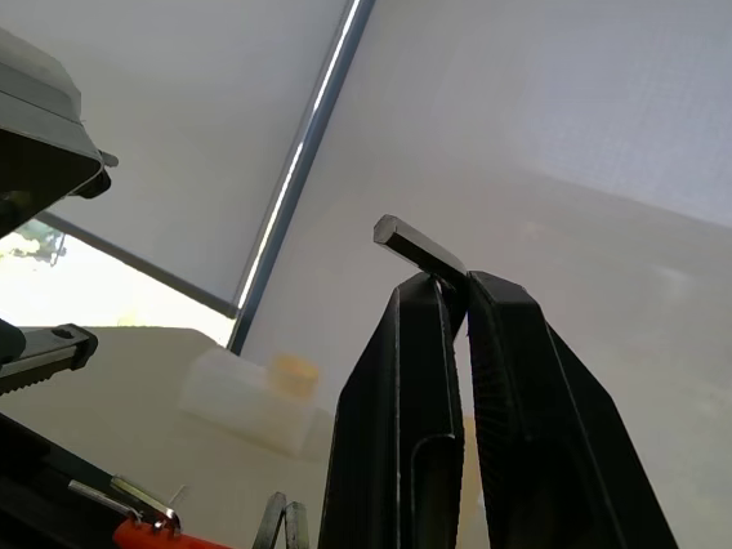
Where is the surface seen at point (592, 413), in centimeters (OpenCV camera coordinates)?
(2.9, 1.8, 6.5)

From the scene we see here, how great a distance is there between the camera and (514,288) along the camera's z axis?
8.8 centimetres

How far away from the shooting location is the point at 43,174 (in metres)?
0.105

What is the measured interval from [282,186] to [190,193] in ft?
0.580

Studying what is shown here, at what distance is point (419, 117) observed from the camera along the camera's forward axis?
0.845 m

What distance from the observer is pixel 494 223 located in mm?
776

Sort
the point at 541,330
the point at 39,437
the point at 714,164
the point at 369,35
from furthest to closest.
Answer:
the point at 369,35, the point at 714,164, the point at 39,437, the point at 541,330

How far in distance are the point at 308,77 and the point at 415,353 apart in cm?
96.6

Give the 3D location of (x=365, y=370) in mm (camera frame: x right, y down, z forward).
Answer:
(0, 14, 72)

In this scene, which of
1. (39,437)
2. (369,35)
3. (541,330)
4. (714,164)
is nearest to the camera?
(541,330)

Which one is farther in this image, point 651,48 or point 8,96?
point 651,48

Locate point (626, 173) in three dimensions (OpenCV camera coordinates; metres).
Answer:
(0.355, -0.138, 0.680)

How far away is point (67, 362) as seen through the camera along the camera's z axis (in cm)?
16.1

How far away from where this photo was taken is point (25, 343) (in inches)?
5.30

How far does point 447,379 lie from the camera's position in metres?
0.066

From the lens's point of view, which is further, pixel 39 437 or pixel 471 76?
pixel 471 76

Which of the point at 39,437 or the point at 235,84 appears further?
the point at 235,84

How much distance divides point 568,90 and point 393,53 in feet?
1.019

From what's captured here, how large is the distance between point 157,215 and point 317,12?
48.5cm

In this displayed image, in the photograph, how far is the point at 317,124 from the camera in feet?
3.130

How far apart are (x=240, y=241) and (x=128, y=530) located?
0.954 meters

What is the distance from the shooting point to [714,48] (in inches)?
24.61

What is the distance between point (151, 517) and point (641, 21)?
0.806m
